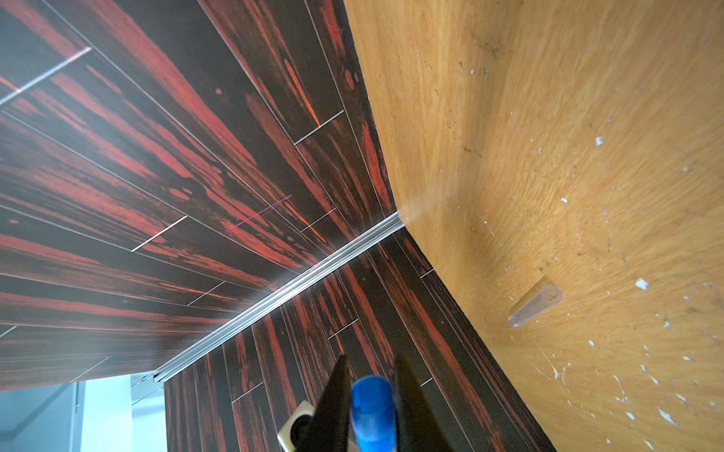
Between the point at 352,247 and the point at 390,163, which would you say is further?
the point at 352,247

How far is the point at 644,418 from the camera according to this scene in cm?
20.2

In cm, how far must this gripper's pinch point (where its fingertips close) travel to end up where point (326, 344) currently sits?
76.1

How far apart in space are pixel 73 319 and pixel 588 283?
0.795m

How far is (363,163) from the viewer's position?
57.5 cm

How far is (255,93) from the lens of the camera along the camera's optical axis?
36.0 cm

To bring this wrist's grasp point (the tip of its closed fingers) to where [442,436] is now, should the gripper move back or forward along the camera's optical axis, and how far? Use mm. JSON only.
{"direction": "back", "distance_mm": 35}

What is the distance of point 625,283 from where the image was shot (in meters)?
0.151

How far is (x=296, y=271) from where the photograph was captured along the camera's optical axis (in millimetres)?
803

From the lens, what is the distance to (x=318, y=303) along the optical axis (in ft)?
2.756

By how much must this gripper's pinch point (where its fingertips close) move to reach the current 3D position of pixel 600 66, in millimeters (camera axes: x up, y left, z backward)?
(111, -96, -9)

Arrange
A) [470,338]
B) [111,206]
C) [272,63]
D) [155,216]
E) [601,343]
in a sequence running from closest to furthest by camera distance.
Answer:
1. [601,343]
2. [272,63]
3. [111,206]
4. [155,216]
5. [470,338]

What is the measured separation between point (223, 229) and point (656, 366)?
1.948 feet

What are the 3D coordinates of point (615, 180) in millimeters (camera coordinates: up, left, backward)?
(20, -122, -124)

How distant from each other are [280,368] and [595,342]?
81.1cm

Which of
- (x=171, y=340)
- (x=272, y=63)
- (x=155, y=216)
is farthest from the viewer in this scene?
(x=171, y=340)

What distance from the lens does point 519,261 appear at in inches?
9.95

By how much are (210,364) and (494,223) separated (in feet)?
3.286

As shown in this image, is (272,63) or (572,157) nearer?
(572,157)

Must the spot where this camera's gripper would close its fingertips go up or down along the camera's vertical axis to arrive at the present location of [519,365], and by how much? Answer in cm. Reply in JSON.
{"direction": "down", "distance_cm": 17.9}

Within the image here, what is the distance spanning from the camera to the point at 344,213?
0.686 meters

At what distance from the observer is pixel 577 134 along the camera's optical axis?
0.129 metres

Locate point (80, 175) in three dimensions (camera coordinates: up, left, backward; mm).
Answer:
(57, 366, -323)

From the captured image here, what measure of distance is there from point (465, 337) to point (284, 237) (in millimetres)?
545

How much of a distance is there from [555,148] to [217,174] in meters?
0.446

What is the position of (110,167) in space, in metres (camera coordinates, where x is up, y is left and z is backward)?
(0.069, 0.337, -0.333)

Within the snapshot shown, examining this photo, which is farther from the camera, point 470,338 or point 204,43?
point 470,338
